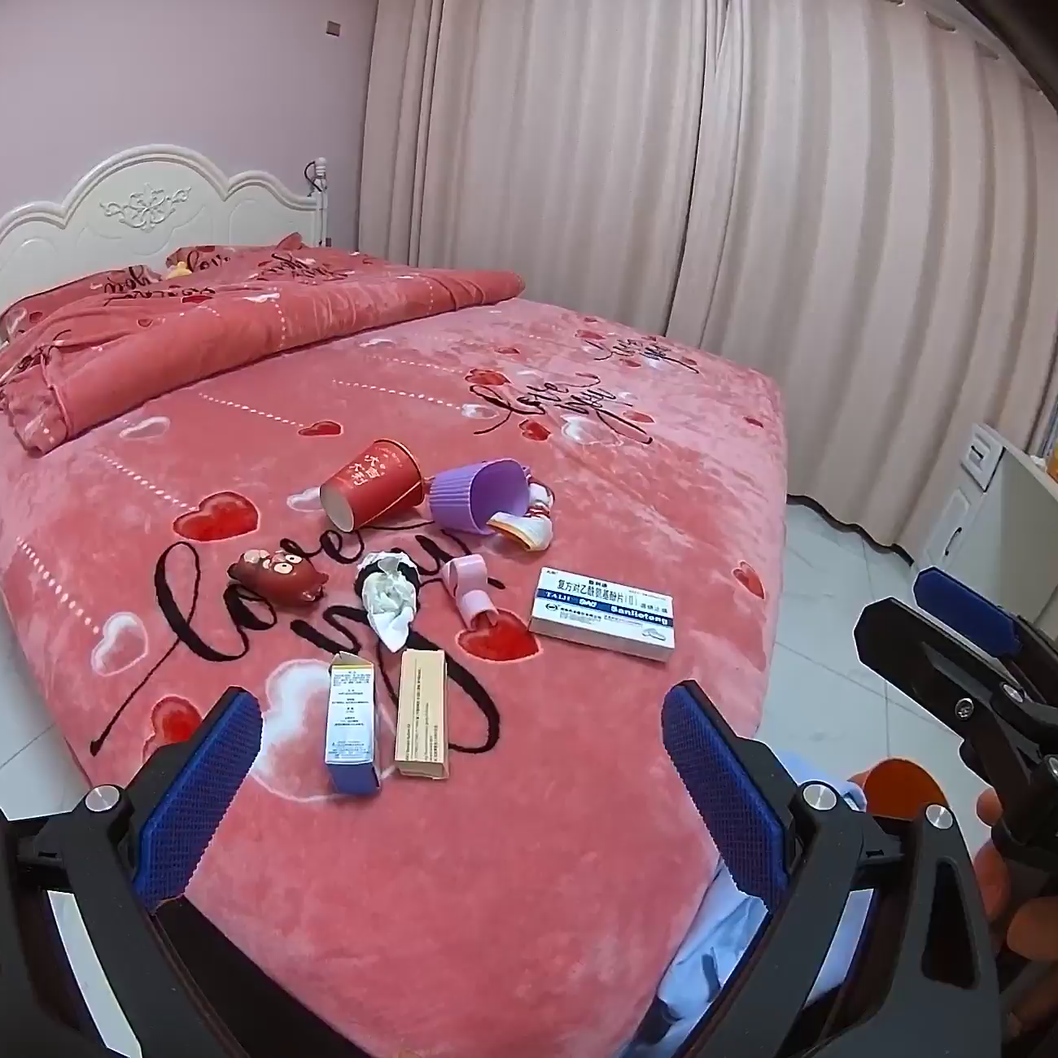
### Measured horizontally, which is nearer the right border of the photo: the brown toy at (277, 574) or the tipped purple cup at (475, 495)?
the tipped purple cup

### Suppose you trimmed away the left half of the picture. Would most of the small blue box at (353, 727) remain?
no

